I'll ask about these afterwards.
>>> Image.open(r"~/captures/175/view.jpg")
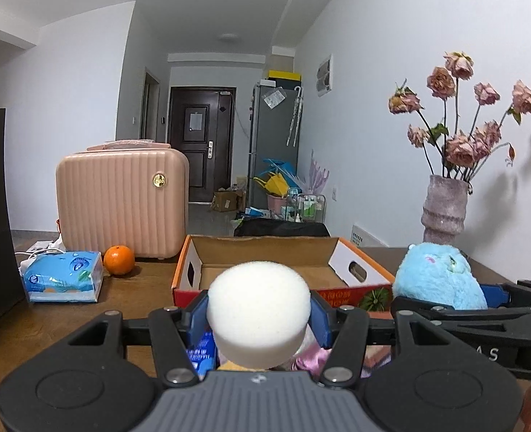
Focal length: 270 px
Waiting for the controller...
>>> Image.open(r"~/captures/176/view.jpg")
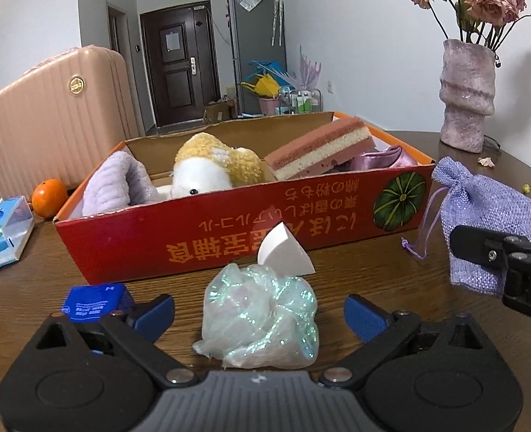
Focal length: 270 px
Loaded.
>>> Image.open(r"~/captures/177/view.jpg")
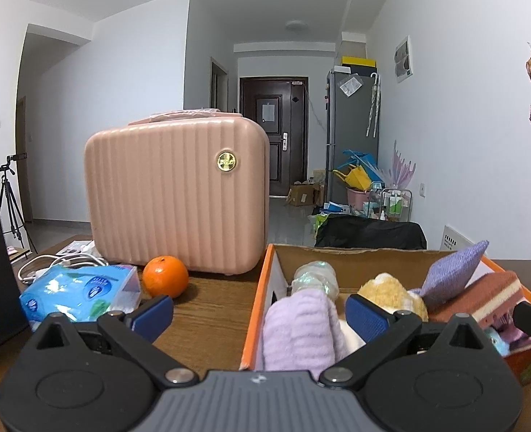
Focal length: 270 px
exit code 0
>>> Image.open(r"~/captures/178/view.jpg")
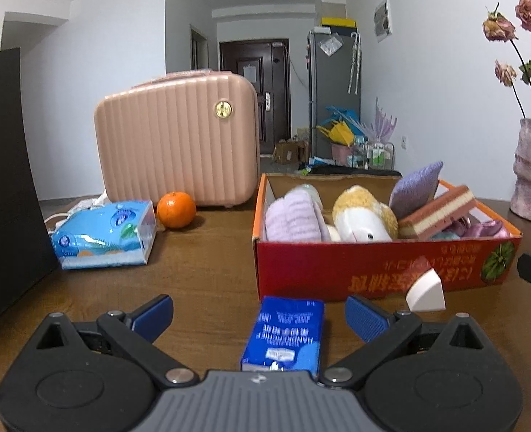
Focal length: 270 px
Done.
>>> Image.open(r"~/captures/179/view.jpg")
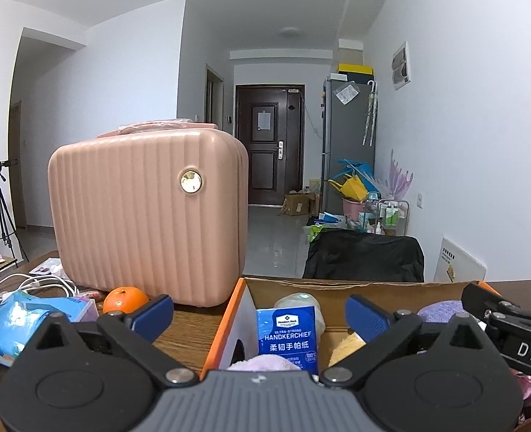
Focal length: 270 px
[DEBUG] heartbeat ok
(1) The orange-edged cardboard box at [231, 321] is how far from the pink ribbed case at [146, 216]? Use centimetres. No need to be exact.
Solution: Close to 17 centimeters.
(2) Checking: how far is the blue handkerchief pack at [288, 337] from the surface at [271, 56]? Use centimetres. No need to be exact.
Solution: Roughly 452 centimeters in a straight line.
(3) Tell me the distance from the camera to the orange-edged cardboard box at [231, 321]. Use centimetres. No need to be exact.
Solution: Close to 22 centimeters.
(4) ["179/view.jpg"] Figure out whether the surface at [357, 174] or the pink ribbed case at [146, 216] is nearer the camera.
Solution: The pink ribbed case at [146, 216] is nearer the lens.
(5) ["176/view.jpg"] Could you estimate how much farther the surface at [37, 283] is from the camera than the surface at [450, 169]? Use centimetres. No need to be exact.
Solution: by 3 centimeters
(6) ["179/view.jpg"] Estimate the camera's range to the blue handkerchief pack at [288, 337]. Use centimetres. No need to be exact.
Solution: Approximately 22 centimeters.
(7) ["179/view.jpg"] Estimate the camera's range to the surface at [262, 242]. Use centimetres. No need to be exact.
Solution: It's about 300 centimeters away.
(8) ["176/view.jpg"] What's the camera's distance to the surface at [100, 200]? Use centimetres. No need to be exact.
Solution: 19 centimeters, roughly.
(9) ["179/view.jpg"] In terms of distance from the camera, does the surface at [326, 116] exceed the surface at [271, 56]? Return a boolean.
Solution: False
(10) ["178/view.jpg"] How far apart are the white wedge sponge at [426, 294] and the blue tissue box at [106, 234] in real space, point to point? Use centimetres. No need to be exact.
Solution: Somewhere around 37 centimeters.
